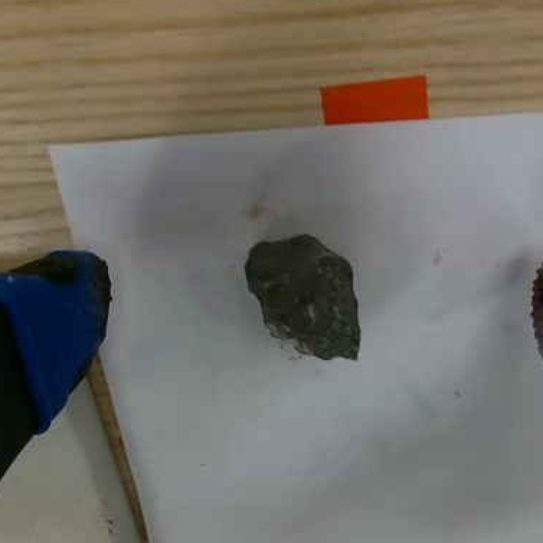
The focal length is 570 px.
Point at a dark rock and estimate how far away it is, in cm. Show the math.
Position in the image: (300, 281)
Opposite edges: (293, 237), (310, 354)
Apparent size = sqrt((310 - 293)^2 + (354 - 237)^2) = 118 px
Real size ≈ 2.5 cm
Depth = focal length * real size / apparent size = 570 * 2.5 / 118 = 12.1 cm
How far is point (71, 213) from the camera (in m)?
0.125
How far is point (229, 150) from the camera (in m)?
0.116
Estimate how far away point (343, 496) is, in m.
0.159
